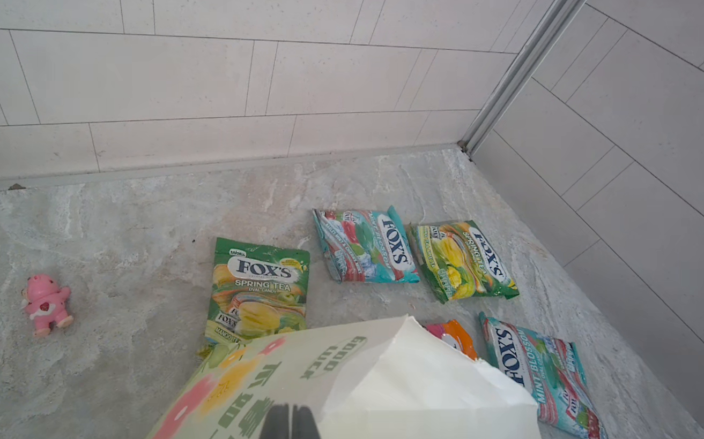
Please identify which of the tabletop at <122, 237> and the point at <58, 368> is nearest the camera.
The point at <58, 368>.
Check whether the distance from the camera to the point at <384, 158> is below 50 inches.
Yes.
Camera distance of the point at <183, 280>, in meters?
0.444 meters.
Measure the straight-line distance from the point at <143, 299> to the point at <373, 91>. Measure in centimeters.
51.3 centimeters.
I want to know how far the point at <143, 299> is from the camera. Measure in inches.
16.1 inches.
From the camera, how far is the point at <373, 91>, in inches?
27.0 inches.
